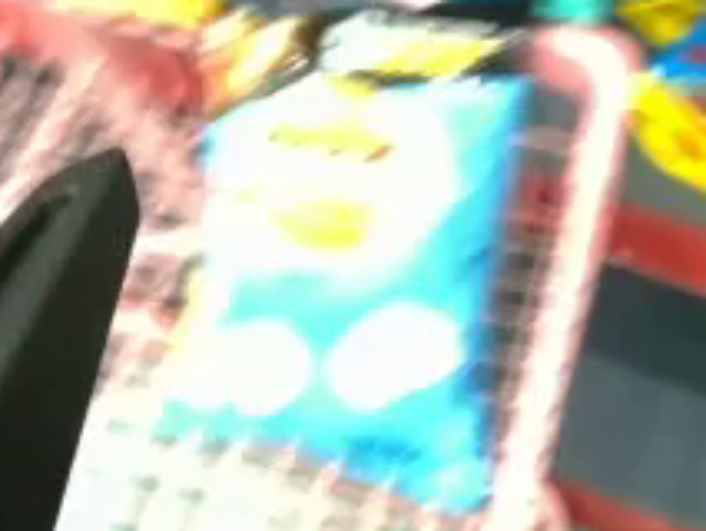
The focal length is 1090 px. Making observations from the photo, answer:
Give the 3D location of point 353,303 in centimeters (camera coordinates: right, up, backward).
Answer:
(0.2, -1.6, -46.1)

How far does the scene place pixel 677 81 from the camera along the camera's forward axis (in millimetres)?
673

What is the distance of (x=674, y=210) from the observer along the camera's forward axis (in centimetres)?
66.0

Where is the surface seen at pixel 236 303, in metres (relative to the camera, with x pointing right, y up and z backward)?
(-0.047, -0.016, -0.474)

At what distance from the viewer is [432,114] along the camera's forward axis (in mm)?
447

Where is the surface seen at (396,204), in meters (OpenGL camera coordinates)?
(0.019, 0.025, -0.453)

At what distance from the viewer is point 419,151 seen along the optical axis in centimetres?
44.9

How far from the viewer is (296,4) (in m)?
0.485

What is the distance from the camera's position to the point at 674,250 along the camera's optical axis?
667 millimetres

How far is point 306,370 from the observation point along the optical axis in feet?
1.544

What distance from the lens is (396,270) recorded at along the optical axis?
45.5cm

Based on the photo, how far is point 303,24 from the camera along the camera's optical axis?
0.471 metres
